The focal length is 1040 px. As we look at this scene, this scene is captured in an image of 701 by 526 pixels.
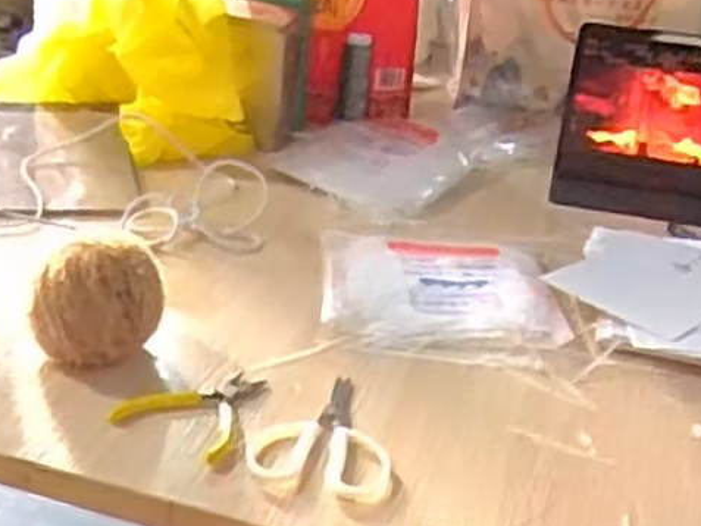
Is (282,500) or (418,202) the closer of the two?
(282,500)

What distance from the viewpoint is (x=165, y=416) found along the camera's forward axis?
0.70m

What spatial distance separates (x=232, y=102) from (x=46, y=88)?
10.80 inches

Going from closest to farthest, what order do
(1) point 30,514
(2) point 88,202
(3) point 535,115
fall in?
(2) point 88,202 → (3) point 535,115 → (1) point 30,514

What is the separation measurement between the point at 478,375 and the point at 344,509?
8.65 inches

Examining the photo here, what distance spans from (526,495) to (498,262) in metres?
0.33

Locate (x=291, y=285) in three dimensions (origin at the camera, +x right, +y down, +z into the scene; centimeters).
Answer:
(-5.2, 2.0, 90.8)

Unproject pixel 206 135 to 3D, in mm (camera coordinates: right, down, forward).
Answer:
(-169, -149, 1211)

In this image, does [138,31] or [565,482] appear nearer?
[565,482]

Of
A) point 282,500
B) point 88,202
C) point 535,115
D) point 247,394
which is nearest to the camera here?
point 282,500

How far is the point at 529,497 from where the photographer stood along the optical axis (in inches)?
26.23

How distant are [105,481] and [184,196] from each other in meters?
0.43

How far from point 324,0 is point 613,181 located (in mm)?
433

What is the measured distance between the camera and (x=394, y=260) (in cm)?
94.8

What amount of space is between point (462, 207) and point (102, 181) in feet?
1.32

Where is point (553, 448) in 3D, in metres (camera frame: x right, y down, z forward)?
(0.139, 0.128, 0.722)

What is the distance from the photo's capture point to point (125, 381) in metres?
0.74

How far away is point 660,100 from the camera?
126.3 centimetres

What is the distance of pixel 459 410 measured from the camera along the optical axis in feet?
2.49

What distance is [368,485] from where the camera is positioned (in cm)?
65.2

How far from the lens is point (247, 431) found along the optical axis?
0.69m

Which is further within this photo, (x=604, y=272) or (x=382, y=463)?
(x=604, y=272)

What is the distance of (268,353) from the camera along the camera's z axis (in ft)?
2.63
